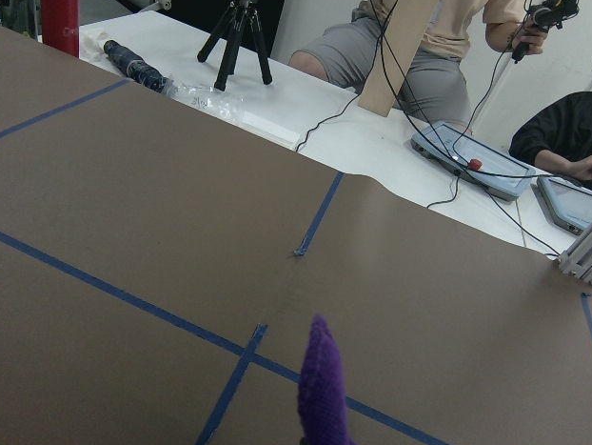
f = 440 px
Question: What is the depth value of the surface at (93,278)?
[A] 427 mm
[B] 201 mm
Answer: [A]

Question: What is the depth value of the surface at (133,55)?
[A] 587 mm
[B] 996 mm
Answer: [B]

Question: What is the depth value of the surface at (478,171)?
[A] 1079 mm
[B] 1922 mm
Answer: [A]

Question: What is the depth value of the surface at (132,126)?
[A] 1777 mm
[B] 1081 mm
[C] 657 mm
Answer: [C]

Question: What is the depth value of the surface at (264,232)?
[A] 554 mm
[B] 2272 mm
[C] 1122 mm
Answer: [A]

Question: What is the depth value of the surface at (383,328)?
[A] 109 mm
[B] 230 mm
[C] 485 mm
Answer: [C]

